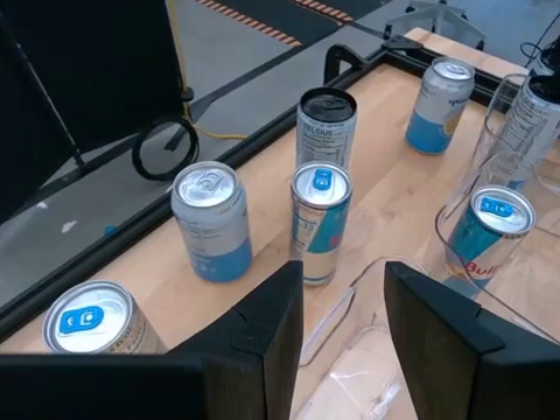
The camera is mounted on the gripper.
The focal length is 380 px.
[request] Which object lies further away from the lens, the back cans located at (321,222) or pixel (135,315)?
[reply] the back cans located at (321,222)
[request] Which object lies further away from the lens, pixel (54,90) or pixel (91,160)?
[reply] pixel (91,160)
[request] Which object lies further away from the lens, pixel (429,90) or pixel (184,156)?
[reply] pixel (184,156)
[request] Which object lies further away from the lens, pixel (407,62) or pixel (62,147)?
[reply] pixel (62,147)
